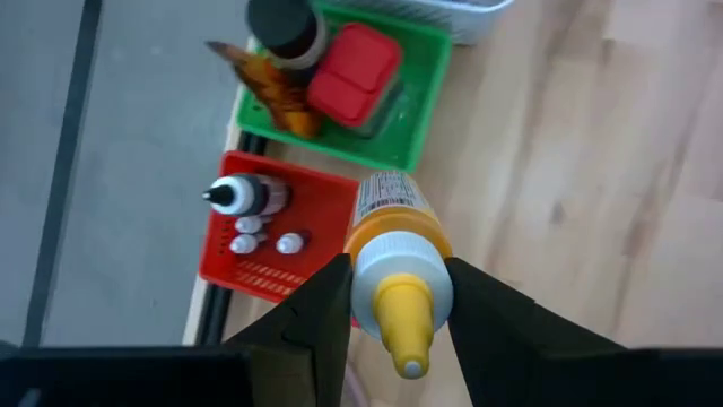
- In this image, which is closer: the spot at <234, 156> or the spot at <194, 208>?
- The spot at <234, 156>.
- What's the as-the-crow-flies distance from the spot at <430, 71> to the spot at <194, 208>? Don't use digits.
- Forty-five inches.
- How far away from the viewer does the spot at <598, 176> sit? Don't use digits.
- Twelve inches.
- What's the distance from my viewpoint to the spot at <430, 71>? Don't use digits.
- Thirteen inches.
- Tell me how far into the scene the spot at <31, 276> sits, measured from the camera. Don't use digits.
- Fifty-four inches.
